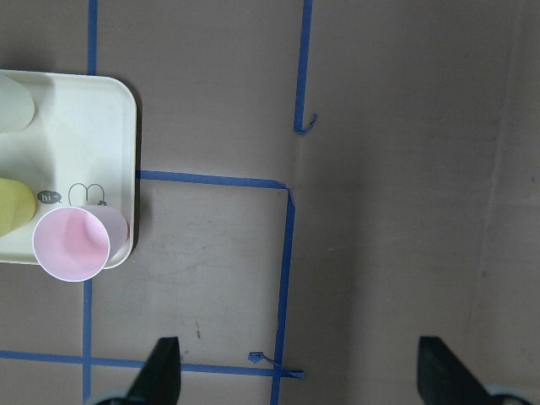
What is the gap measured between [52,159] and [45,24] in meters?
0.149

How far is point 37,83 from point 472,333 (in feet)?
1.970

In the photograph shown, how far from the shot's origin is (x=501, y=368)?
50.1cm

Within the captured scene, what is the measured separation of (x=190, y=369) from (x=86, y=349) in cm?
13.2

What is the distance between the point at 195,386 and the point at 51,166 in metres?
0.321

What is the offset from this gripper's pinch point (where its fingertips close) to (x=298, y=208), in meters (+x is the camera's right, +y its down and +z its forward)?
(0.019, -0.052, 0.307)

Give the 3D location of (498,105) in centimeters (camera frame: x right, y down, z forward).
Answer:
(26.3, -11.5, 45.4)

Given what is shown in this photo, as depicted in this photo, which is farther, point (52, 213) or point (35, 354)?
point (35, 354)

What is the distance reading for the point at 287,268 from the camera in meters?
0.478

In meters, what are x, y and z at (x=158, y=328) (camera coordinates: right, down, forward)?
(-0.141, 0.155, 0.486)

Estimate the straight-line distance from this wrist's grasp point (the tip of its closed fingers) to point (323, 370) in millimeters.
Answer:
374

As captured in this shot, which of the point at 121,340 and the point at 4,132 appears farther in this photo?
the point at 121,340

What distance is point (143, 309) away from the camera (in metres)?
0.482

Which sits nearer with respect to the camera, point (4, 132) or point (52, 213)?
point (52, 213)

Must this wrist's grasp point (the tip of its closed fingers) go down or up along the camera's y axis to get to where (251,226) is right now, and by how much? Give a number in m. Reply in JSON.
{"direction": "up", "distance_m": 0.031}

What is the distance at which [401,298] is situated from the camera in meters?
0.485

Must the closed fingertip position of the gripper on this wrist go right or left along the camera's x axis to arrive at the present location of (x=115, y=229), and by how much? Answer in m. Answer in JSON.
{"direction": "left", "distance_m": 0.177}

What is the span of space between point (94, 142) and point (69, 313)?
213 mm

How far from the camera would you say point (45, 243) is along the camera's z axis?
0.398 meters

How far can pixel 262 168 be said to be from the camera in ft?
1.510

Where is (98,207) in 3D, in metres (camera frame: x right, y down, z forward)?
(-0.194, 0.003, 0.436)

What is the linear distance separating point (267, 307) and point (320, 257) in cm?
9.0

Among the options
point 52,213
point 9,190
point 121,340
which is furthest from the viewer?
point 121,340

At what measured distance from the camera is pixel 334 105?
45.1 centimetres

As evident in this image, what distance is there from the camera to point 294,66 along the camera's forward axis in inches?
17.50

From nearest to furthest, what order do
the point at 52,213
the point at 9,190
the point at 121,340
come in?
the point at 52,213 < the point at 9,190 < the point at 121,340

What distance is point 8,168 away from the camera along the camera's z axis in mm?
454
